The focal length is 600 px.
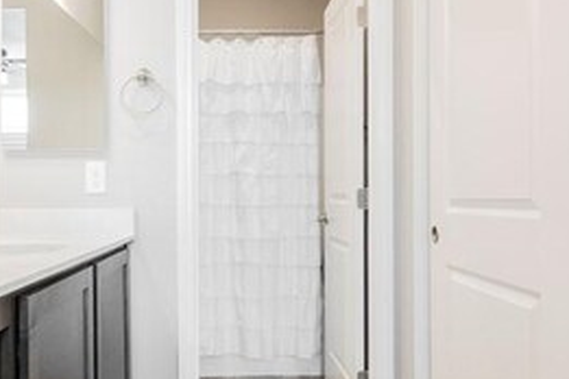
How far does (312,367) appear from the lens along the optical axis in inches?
132

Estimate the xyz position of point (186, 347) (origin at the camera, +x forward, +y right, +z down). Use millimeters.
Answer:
(2214, -376, 594)

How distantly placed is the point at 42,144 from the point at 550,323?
70.0 inches

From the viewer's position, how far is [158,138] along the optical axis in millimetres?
2218

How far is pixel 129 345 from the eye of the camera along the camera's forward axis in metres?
2.18

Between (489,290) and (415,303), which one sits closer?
(489,290)

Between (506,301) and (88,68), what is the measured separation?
1.62 m

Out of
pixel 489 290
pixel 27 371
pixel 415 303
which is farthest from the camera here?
pixel 415 303

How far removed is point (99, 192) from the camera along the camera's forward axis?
2195 mm

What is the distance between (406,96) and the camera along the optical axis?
2194 mm

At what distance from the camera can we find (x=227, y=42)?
11.1 ft

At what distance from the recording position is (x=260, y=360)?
3.34 meters

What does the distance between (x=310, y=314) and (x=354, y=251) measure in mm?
1013

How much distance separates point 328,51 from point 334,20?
0.71ft

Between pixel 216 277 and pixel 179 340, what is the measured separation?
1167mm

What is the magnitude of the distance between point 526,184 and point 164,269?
1310 mm

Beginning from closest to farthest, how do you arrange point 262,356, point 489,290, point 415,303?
point 489,290 < point 415,303 < point 262,356

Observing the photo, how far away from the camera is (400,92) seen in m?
2.25

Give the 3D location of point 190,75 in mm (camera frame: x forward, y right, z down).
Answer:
(2216, -359, -427)

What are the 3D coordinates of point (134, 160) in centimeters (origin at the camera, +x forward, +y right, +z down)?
(221, -57, -11)

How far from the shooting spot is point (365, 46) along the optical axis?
93.9 inches

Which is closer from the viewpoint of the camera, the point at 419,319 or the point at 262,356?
the point at 419,319
